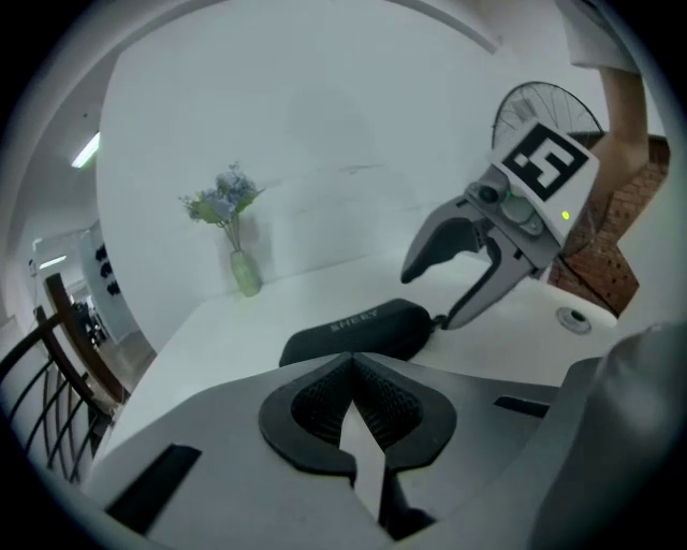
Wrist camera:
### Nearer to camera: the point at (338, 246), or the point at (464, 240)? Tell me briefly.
The point at (464, 240), it seems.

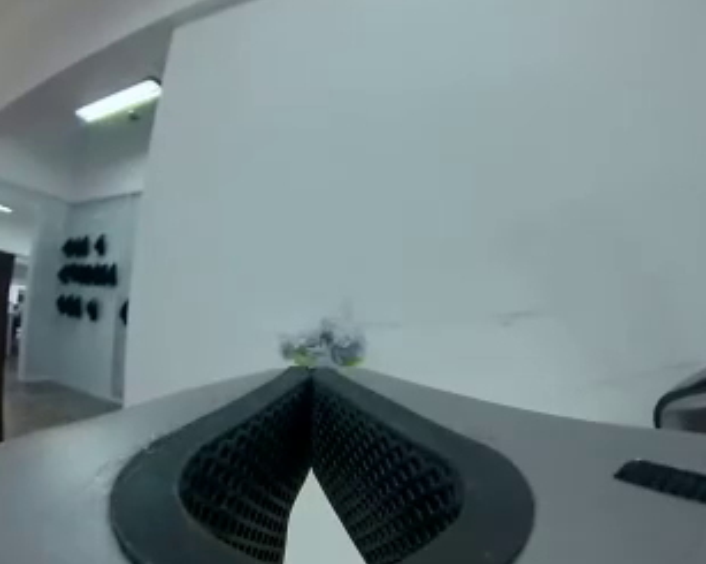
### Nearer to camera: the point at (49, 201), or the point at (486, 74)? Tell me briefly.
The point at (486, 74), it seems.

